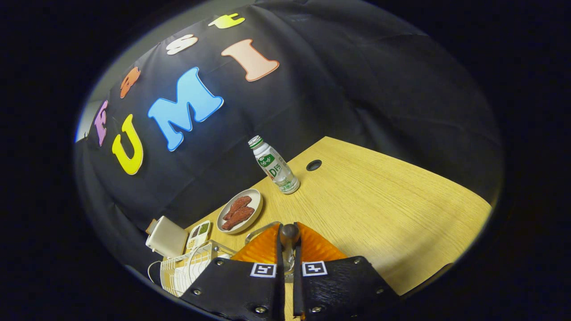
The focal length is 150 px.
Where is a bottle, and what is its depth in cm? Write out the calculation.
Location: (275, 166)
Edges: (264, 172), (282, 158)
Span in the image = sqrt((282 - 264)^2 + (172 - 158)^2) = 23 px
Real span: about 5.7 cm
Depth = focal length * real span / span in the image = 150 * 5.7 / 23 = 37.2 cm
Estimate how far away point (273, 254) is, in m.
0.083
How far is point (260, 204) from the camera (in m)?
0.382
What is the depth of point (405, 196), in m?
0.179
